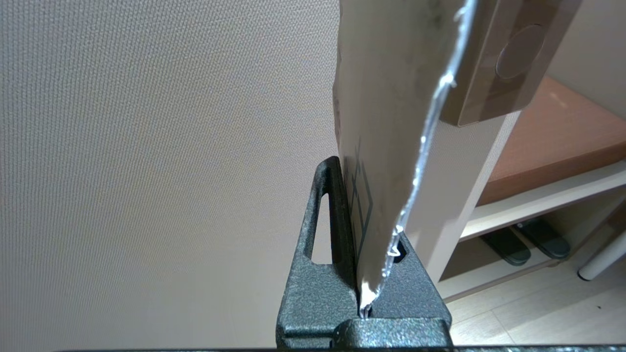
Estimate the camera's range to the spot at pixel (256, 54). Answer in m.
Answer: 0.17
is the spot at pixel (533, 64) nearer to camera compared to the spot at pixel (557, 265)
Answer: Yes.
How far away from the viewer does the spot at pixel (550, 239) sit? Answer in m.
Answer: 1.01
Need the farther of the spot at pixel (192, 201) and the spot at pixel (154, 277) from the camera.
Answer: spot at pixel (154, 277)
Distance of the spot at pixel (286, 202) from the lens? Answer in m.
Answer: 0.26
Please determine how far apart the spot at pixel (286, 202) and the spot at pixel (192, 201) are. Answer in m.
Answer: 0.07
